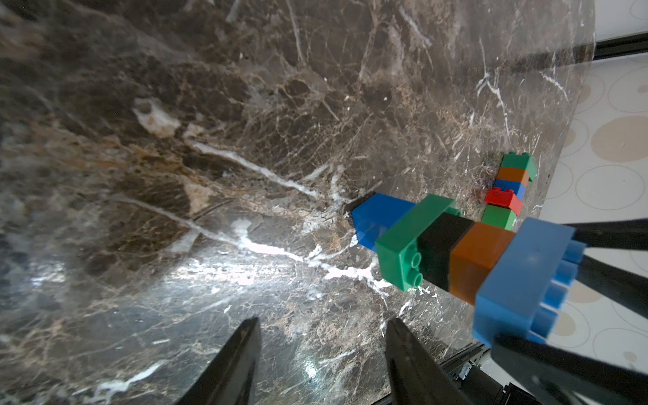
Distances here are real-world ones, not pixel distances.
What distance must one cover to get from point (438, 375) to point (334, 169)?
0.404 feet

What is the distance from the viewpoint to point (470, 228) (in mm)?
132

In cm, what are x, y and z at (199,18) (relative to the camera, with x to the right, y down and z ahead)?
(-5.4, -7.7, 10.1)

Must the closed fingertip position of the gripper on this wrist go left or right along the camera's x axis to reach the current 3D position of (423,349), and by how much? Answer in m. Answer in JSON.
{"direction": "right", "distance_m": 0.033}

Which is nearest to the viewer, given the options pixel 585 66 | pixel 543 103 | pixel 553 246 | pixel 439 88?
pixel 553 246

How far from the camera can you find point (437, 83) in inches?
8.39

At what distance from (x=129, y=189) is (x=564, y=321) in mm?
904

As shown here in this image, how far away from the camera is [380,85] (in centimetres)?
17.2

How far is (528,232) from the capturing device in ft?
0.388

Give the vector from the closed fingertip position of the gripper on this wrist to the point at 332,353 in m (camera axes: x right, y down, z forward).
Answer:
(0.010, 0.081, 0.115)

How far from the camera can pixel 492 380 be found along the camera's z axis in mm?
421

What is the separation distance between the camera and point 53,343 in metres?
0.096

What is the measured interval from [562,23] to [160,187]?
0.616m

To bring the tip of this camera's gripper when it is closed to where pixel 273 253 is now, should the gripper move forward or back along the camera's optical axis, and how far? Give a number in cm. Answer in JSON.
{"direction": "forward", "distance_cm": 5.4}

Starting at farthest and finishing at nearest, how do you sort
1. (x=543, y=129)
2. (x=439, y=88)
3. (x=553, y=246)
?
(x=543, y=129)
(x=439, y=88)
(x=553, y=246)

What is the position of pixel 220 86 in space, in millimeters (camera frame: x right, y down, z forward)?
(-49, -53, 111)

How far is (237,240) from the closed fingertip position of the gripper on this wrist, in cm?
6.9

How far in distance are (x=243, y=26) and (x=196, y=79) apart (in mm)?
34

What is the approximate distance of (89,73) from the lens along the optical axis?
8.5 centimetres

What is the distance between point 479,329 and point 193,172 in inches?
6.08

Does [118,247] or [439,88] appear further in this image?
[439,88]

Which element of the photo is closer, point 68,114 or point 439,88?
point 68,114

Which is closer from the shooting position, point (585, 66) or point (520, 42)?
point (520, 42)

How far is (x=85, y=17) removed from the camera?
0.268 ft

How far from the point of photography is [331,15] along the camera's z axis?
0.137 metres

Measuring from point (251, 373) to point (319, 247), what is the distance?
0.307 feet

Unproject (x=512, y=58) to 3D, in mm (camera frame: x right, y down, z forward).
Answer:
(249, -177, 296)
